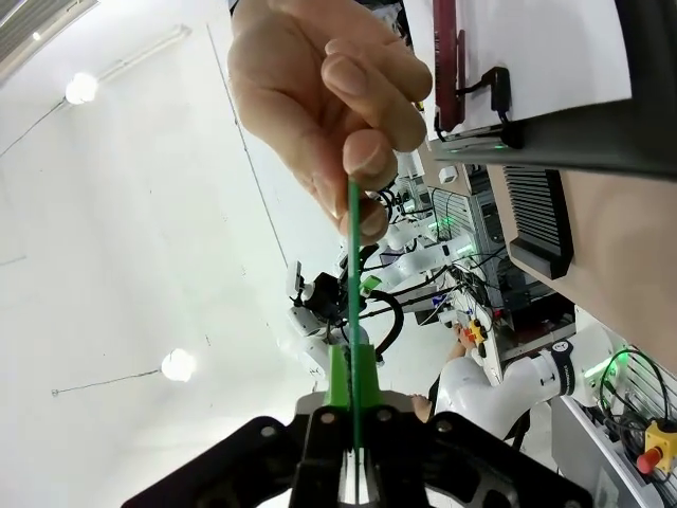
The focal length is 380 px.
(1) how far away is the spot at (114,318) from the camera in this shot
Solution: ~12.8 ft
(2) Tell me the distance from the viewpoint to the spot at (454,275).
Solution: ~7.8 ft
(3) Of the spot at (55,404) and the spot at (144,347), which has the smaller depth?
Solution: the spot at (55,404)
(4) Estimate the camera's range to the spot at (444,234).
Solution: ~7.7 ft
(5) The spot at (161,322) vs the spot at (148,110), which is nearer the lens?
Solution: the spot at (148,110)
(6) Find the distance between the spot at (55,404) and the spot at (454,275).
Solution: ~12.2 ft
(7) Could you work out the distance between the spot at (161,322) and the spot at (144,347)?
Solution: ~1.5 ft
